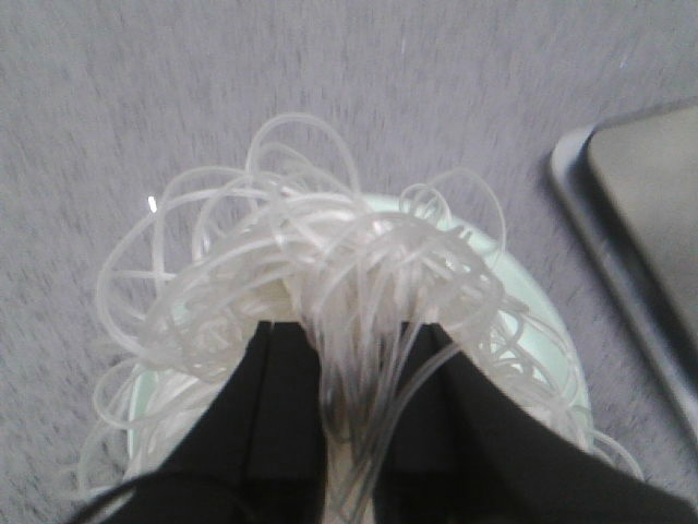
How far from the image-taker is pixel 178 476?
70mm

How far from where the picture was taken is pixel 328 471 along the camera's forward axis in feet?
0.31

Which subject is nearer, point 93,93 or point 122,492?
point 122,492

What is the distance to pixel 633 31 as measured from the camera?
1.137 ft

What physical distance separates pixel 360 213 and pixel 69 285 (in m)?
0.17

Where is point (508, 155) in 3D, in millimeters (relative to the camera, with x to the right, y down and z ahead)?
(88, -46, 298)

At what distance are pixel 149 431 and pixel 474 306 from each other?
0.12 m

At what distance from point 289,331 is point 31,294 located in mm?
195

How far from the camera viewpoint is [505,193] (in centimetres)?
28.6

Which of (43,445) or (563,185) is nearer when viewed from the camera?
(43,445)

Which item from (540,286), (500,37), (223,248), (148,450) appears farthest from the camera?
(500,37)

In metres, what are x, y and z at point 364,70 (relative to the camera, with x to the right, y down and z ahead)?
(0.009, -0.101, 0.324)

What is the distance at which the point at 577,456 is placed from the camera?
71mm

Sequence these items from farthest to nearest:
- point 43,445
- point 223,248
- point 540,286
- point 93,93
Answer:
1. point 93,93
2. point 540,286
3. point 43,445
4. point 223,248

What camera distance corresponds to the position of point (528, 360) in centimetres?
21.3

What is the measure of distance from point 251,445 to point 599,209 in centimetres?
22.6

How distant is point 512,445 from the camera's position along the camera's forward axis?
7.3cm

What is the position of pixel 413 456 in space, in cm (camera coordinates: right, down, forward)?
(0.9, 3.2, 7.9)

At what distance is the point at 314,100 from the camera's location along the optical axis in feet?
1.02

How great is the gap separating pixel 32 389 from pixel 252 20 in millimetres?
241

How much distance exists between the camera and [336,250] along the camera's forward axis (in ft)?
0.42

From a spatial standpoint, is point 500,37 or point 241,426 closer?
point 241,426

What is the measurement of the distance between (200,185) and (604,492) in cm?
25.1
